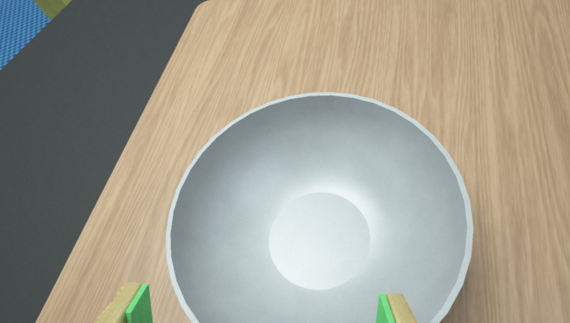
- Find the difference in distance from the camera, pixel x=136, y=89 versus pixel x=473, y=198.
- 5.4 inches
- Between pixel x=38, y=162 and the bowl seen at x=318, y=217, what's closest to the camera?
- the bowl seen at x=318, y=217
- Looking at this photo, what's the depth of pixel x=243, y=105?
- 13.8 inches
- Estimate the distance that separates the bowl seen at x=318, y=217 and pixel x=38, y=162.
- 11.5 inches
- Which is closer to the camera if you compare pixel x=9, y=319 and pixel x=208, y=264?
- pixel x=208, y=264
